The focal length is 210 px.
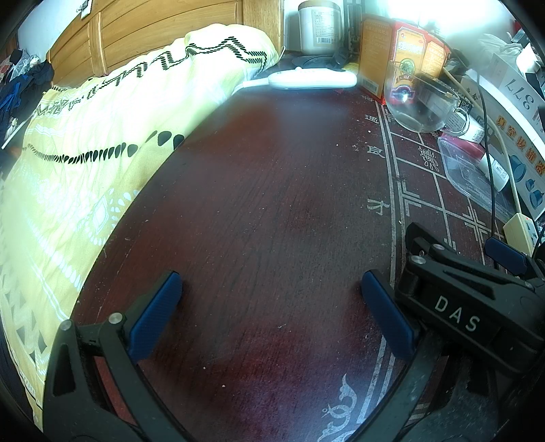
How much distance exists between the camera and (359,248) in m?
0.146

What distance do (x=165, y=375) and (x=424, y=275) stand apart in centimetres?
15.3

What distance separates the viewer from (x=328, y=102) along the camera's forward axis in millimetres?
282

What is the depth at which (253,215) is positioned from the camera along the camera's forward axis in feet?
0.538

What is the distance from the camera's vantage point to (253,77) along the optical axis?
0.342 m

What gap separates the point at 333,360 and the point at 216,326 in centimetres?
7.6

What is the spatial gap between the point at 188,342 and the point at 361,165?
21.7cm

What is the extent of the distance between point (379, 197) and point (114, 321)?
0.213 metres

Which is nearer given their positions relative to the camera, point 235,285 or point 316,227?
point 235,285

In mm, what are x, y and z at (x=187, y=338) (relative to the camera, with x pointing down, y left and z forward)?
(77, 51, 110)

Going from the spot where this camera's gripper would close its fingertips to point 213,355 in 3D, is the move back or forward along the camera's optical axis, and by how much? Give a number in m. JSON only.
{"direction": "back", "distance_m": 0.026}

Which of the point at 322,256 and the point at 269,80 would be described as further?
the point at 269,80

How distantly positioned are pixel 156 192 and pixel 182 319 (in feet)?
0.396

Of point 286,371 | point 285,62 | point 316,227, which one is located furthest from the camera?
point 285,62

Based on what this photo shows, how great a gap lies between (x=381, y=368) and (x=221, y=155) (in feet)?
0.758

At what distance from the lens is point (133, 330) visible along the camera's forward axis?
0.063 meters

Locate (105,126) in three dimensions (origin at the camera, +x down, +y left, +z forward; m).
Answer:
(-0.156, 0.277, 0.254)

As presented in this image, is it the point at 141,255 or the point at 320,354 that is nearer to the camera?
the point at 320,354

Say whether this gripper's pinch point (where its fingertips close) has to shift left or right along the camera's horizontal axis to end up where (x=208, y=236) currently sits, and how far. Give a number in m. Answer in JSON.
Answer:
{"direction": "left", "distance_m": 0.044}

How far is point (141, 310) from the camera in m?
0.076

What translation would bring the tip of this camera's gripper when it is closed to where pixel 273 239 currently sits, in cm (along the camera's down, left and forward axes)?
(-1.9, -0.4, 2.1)

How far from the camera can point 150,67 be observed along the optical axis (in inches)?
11.44

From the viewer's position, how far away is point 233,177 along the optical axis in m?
0.188

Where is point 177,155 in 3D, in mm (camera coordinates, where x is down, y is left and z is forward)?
(-69, 100, 211)

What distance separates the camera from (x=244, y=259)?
0.467ft

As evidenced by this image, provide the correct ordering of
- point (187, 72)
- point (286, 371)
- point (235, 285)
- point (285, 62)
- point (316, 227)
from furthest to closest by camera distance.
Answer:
1. point (285, 62)
2. point (187, 72)
3. point (316, 227)
4. point (235, 285)
5. point (286, 371)

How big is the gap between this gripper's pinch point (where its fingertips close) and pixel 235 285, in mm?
23
